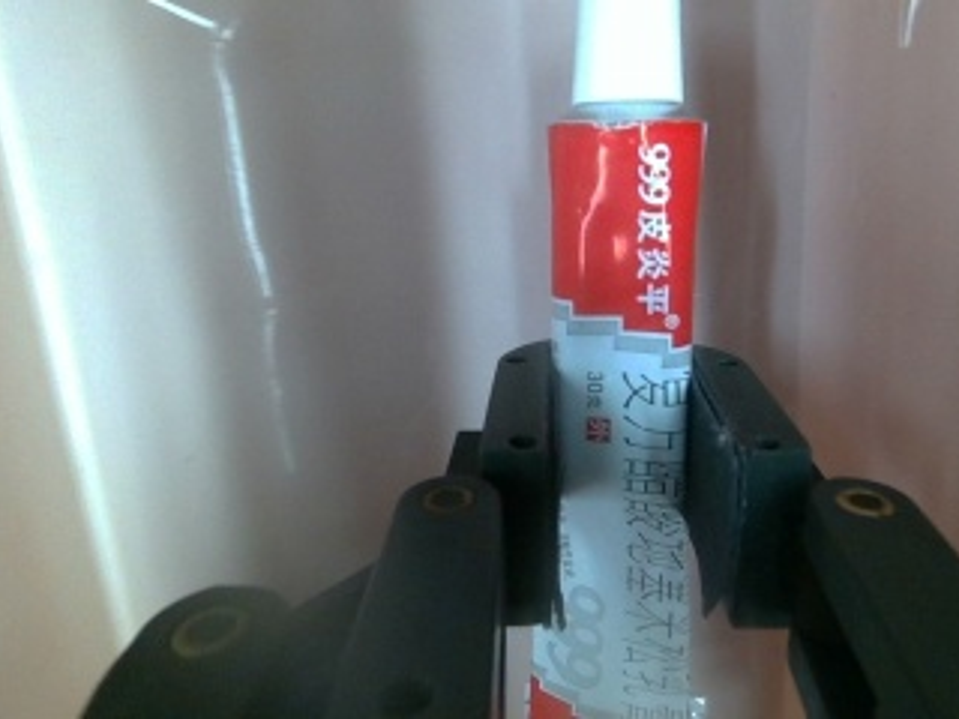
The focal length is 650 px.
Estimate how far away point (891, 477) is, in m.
0.132
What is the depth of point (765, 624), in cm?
7.9
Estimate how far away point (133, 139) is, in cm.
11.4
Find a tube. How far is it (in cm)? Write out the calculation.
Pixel: (609, 651)
Edge pixels: (555, 358), (686, 360)
Apparent span = √((686 − 555)² + (360 − 358)²) = 131 px
True span ≈ 1.8 cm
Distance = focal length × true span ÷ apparent span = 650 × 1.8 ÷ 131 = 8.9 cm
